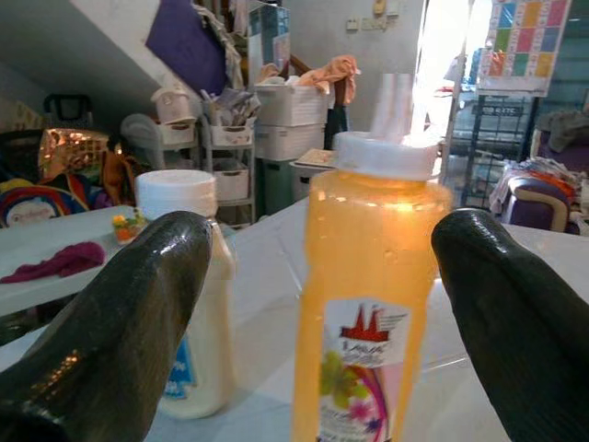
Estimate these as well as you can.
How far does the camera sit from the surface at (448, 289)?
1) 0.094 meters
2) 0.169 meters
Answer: 1)
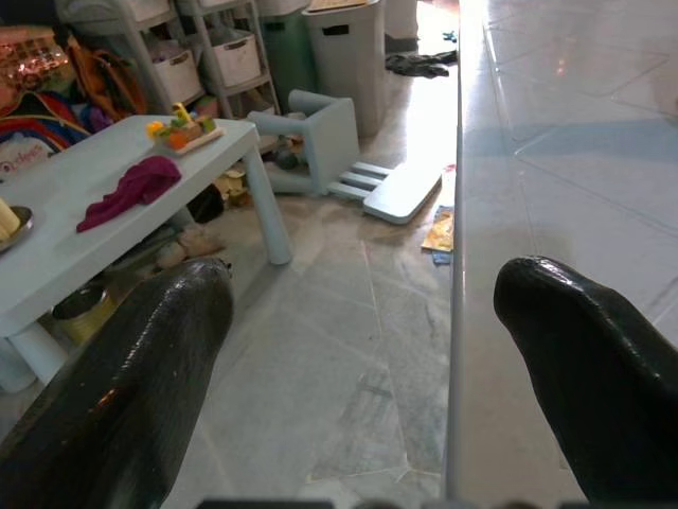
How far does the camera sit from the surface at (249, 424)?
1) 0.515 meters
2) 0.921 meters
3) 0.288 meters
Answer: 2)
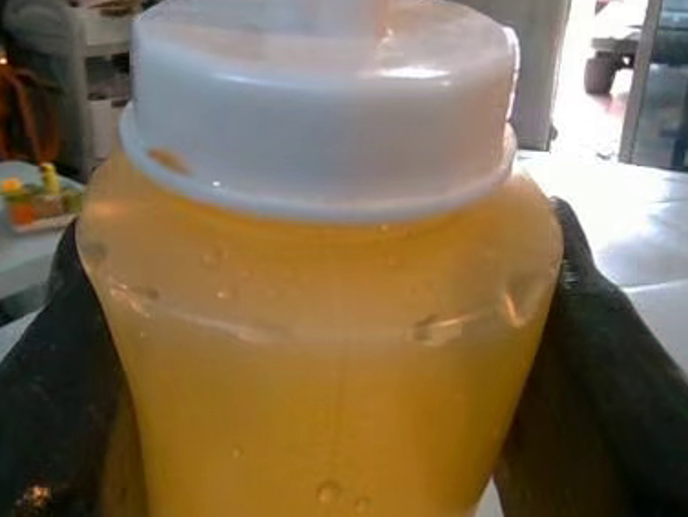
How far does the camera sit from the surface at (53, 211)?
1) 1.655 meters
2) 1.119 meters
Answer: 2)
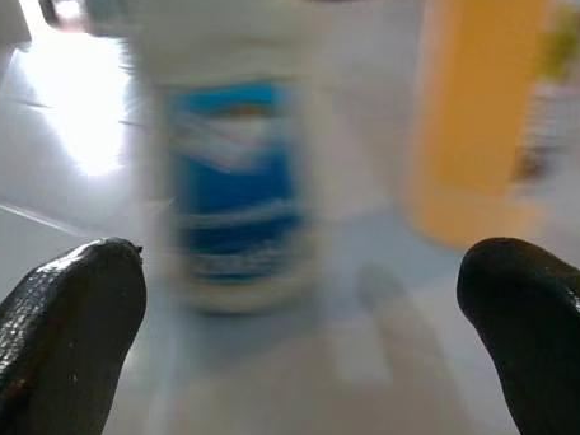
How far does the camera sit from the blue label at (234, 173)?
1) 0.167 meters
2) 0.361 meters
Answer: 1)
